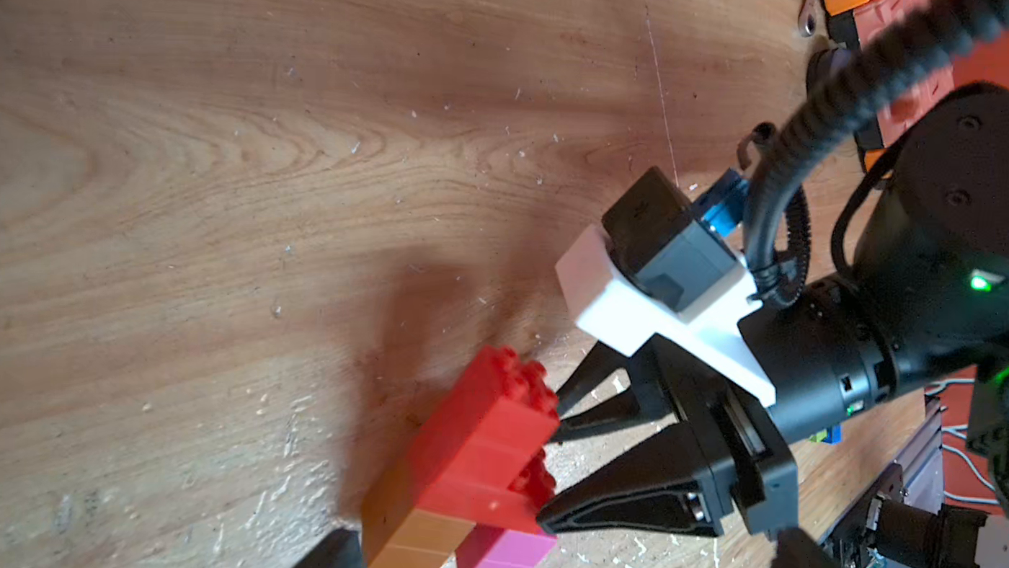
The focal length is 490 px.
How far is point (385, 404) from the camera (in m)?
0.23
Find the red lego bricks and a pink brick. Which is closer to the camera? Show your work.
Red lego bricks: at (487, 444), depth ~ 19.5 cm
Pink brick: at (501, 556), depth ~ 22.3 cm
Depths: 19.5 < 22.3
Closer to the camera: red lego bricks
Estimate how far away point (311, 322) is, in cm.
20.9
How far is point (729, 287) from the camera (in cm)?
16.1
